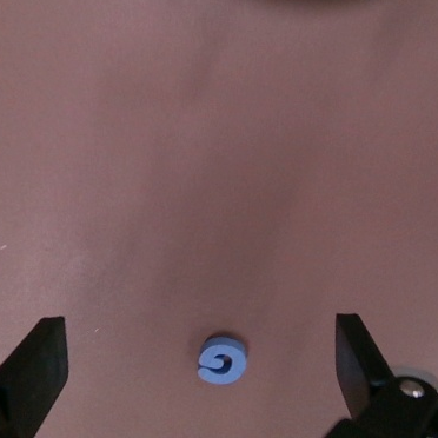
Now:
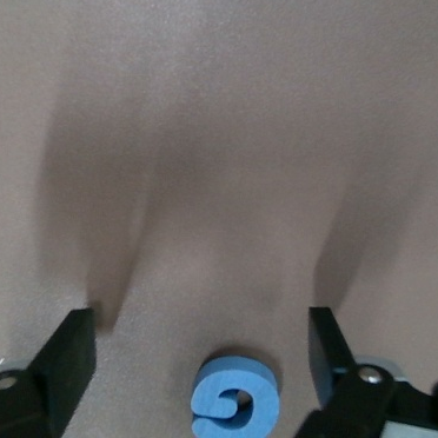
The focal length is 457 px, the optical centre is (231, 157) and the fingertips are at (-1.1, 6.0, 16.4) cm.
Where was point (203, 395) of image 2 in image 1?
[206, 356]
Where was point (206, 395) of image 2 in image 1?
[207, 356]
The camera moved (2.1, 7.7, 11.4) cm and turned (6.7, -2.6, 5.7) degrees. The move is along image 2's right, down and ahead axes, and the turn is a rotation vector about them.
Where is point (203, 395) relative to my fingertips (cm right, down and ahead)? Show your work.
Same point in image 1: (206, 356)
Lens distortion: small
Corrected for the turn = (206, 356) rotated by (-6.7, 2.6, -5.7) degrees = (250, 424)
Shift in x = 250 - 203 = 47 px
Pixels from centre = 250 - 231 = 19 px
Depth = (focal length * move right - pixels from centre * move ahead) / shift = (457 * 2.1 - 19 * 11.4) / 47 = (959.7 - 216.6) / 47 = 743.1 / 47 = 15.8 cm
Right of the camera = (x - centre x) * depth / focal length = (203 - 231) * 15.8 / 457 = -1.0 cm
Down from the camera = (y - centre y) * depth / focal length = (395 - 157) * 15.8 / 457 = 8.2 cm
From the fingertips = (right, down, depth) - fingertips = (-1.0, 8.2, 15.8) - (-1.1, 6.0, 16.4) = (0.1, 2.2, -0.6) cm
Would closing now pinch that exact spot? no
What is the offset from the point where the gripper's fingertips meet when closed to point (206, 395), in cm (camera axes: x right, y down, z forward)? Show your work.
Same point in image 1: (207, 356)
Lens distortion: small
Corrected for the turn = (207, 356) rotated by (-6.7, 2.6, -5.7) degrees = (251, 424)
Shift in x = 251 - 206 = 45 px
Pixels from centre = 251 - 231 = 20 px
Depth = (focal length * move right - pixels from centre * move ahead) / shift = (457 * 2.1 - 20 * 11.4) / 45 = (959.7 - 228) / 45 = 731.7 / 45 = 16.3 cm
Right of the camera = (x - centre x) * depth / focal length = (206 - 231) * 16.3 / 457 = -0.9 cm
Down from the camera = (y - centre y) * depth / focal length = (395 - 157) * 16.3 / 457 = 8.5 cm
From the fingertips = (right, down, depth) - fingertips = (-0.9, 8.5, 16.3) - (-1.1, 6.0, 16.4) = (0.2, 2.5, -0.1) cm
Would closing now pinch that exact spot? no
